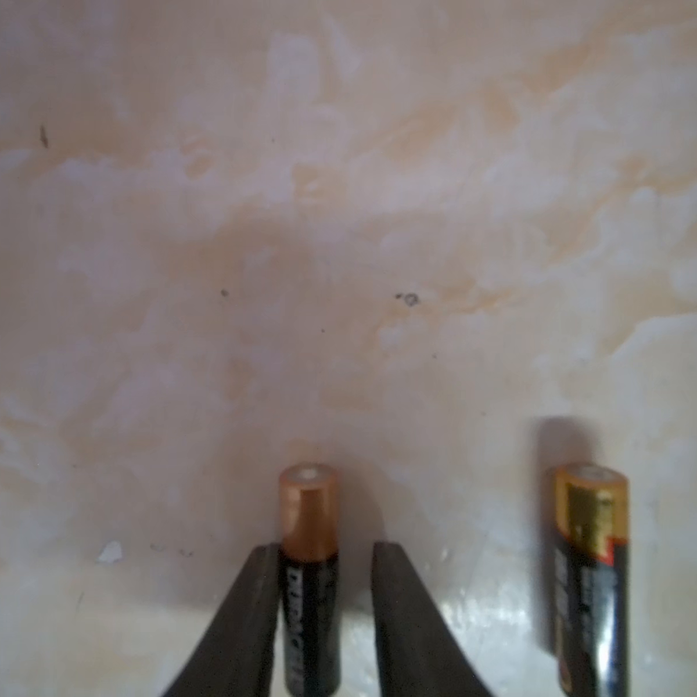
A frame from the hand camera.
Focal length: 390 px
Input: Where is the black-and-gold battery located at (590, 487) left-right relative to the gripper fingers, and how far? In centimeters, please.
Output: 5.7 cm to the right
